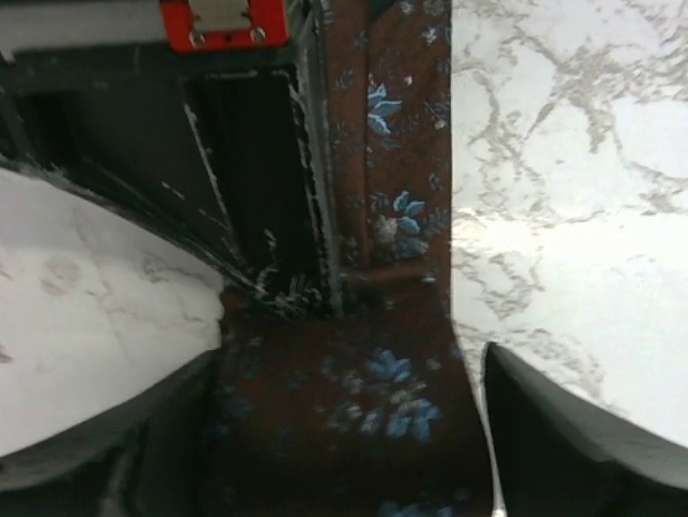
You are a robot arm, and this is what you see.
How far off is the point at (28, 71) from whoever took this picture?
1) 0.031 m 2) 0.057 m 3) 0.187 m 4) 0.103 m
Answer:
4)
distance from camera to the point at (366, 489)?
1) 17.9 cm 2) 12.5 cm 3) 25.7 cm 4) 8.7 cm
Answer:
2)
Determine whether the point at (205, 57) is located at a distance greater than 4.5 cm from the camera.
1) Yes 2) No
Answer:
1)
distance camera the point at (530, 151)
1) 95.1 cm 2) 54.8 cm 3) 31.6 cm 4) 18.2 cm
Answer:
4)
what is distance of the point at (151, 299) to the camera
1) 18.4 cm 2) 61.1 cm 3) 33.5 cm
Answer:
1)
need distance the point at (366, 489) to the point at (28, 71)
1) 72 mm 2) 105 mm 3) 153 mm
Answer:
2)
